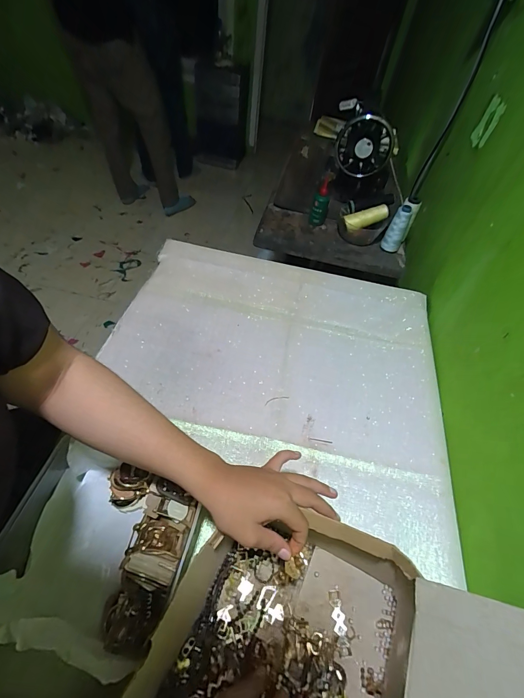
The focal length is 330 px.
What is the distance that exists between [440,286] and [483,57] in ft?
1.55

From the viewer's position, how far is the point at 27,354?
26.9 cm

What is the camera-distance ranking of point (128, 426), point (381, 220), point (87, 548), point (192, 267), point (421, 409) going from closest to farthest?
point (128, 426)
point (87, 548)
point (421, 409)
point (192, 267)
point (381, 220)

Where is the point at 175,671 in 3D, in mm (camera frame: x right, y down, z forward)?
(-86, 320, 325)

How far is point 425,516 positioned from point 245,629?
0.896 ft

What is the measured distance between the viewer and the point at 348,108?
94.7 cm

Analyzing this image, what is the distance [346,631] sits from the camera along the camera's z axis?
36.4cm

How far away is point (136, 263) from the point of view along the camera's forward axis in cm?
179.4

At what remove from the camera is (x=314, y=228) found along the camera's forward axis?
0.87m

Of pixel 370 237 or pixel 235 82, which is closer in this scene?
pixel 370 237

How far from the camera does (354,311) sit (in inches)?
26.98

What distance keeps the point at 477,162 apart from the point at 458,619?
30.40 inches

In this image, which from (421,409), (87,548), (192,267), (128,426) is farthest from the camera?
(192,267)

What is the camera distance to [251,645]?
1.158ft

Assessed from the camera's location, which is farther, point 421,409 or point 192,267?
point 192,267

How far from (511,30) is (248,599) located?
3.377 feet

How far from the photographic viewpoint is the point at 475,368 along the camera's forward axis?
0.51 metres

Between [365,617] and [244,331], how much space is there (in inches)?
18.02

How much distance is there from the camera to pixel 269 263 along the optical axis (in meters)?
0.75

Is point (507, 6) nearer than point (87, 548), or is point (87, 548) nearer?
point (87, 548)

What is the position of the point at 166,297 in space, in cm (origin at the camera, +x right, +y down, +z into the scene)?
(-19.6, -10.6, 67.2)

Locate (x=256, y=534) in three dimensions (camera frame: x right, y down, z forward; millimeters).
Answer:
(-6, 181, 319)

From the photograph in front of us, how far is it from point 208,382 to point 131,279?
4.550 ft
